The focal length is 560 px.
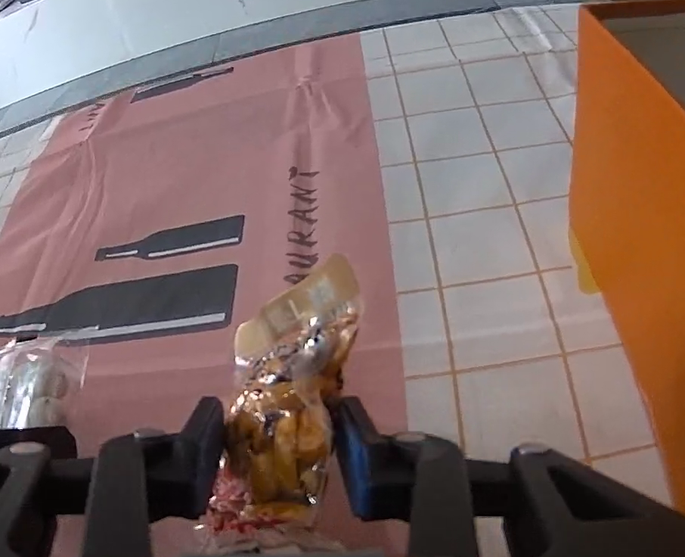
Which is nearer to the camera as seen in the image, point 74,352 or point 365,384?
point 365,384

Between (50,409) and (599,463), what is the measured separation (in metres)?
0.223

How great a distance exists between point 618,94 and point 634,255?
6.2cm

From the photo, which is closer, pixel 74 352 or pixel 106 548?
pixel 106 548

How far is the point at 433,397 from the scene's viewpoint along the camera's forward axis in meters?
0.235

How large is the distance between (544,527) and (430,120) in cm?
32.5

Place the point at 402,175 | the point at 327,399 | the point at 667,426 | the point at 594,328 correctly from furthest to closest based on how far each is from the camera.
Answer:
the point at 402,175 → the point at 594,328 → the point at 667,426 → the point at 327,399

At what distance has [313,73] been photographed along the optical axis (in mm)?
435

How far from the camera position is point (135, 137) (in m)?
0.422

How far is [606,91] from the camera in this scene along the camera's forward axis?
7.75 inches

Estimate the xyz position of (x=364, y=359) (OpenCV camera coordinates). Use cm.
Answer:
(1.0, 3.6, 25.5)

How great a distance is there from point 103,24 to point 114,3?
0.082 m

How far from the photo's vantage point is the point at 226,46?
1.511 meters

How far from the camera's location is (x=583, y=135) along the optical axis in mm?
235

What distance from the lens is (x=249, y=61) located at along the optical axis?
480mm

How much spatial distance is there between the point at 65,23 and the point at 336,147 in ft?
5.145

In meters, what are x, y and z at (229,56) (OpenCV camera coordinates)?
(-0.302, -0.614, 1.464)

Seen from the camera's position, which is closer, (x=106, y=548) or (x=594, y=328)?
(x=106, y=548)

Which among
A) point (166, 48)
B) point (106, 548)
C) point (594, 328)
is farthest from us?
point (166, 48)

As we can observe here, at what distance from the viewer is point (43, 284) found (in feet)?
1.102

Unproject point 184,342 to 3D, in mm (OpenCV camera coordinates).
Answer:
(-81, 33, 281)

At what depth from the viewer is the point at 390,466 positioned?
10.3 centimetres

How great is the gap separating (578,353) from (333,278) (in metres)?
0.139
